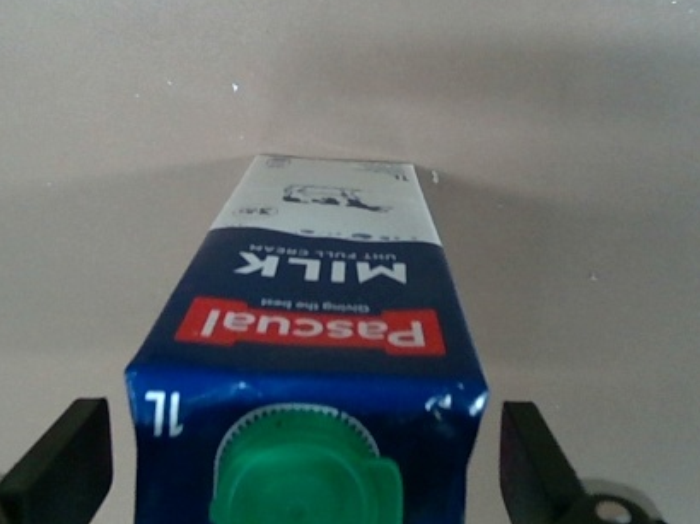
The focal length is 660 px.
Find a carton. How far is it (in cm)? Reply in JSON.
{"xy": [316, 302], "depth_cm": 16.2}
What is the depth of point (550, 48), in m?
0.297
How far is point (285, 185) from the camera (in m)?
0.258
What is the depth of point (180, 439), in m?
0.127
